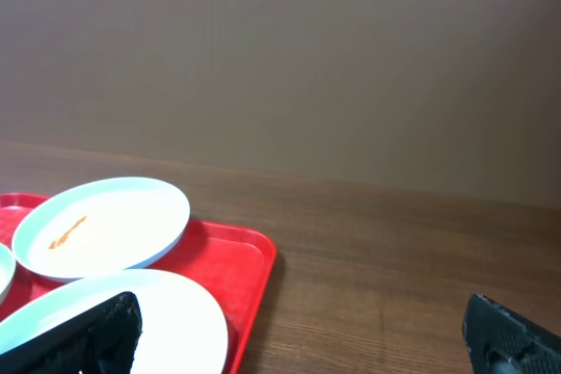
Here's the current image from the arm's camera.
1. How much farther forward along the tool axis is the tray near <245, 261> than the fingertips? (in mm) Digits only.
249
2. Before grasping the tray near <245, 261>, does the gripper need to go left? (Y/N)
Y
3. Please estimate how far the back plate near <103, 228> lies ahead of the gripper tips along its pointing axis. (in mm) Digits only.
280
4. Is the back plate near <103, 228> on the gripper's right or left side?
left
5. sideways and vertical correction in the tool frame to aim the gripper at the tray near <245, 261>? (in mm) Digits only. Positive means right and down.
-68, 172
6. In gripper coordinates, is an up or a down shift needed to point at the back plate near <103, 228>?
down
